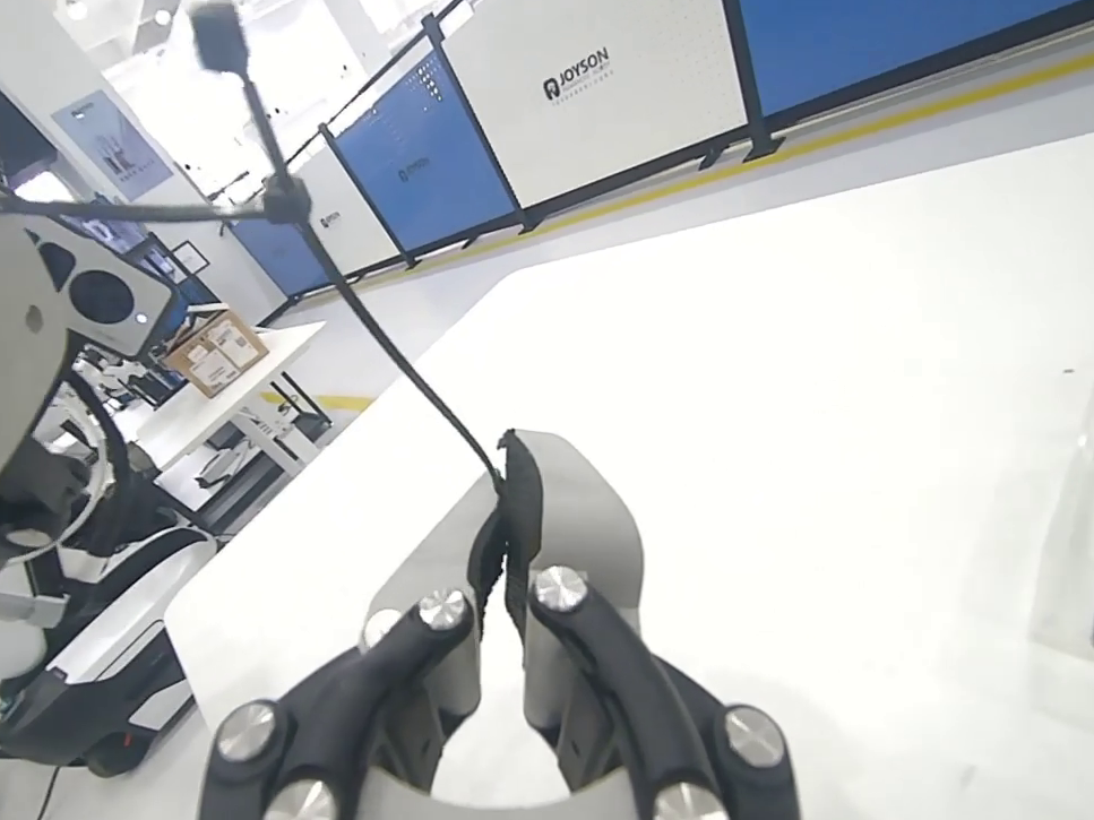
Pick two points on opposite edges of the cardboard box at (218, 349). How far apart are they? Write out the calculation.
Actual size: about 25.3 cm
Opposite edges: (192, 383), (242, 320)
Apparent size = sqrt((242 - 192)^2 + (383 - 320)^2) = 80 px
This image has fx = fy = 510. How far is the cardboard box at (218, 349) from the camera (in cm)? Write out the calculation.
Depth = focal length * actual size / apparent size = 510 * 25.3 / 80 = 161.3 cm
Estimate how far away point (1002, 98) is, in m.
1.476
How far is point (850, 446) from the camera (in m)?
0.240
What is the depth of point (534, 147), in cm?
261.5
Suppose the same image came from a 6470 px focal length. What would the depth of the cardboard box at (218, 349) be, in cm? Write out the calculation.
Depth = focal length * actual size / apparent size = 6470 * 25.3 / 80 = 2046.1 cm
